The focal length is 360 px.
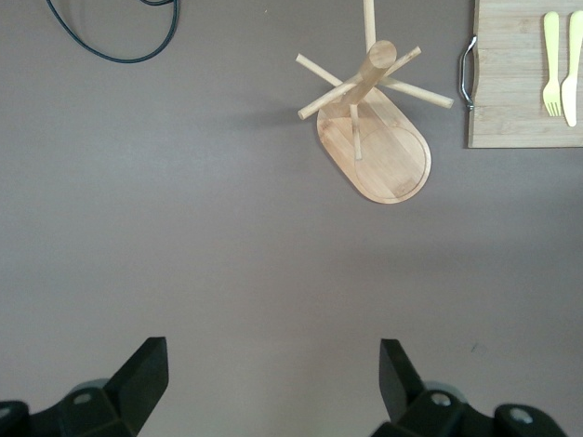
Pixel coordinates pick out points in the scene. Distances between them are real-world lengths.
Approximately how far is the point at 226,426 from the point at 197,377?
11.4 cm

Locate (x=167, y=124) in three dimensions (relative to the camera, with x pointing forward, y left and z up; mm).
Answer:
(613, 209, 160)

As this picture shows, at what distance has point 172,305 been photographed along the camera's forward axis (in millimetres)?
652

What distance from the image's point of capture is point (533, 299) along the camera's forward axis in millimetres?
636

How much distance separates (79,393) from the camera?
0.347ft

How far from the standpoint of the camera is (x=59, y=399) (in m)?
0.680

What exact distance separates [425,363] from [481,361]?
10.3 centimetres

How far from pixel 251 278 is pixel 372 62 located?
0.431 meters

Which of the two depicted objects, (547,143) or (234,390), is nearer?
(547,143)

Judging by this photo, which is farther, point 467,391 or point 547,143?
point 467,391

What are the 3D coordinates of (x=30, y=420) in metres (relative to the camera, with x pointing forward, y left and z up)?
(0.101, 0.074, -0.057)

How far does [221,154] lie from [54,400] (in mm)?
566

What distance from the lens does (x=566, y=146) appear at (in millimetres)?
594

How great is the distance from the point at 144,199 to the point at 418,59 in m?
0.521

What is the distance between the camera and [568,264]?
0.627 meters

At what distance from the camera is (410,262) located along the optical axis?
633 millimetres

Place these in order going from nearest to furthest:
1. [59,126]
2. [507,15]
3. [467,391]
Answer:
[507,15] < [59,126] < [467,391]

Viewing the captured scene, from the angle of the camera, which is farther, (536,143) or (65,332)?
(65,332)

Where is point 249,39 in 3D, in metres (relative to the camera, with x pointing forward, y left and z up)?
(0.594, 0.069, 0.294)

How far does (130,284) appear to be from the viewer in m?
0.649

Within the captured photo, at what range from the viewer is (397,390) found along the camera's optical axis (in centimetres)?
12.1

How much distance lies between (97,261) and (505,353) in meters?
0.762

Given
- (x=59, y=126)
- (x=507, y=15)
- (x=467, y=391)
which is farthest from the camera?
(x=467, y=391)
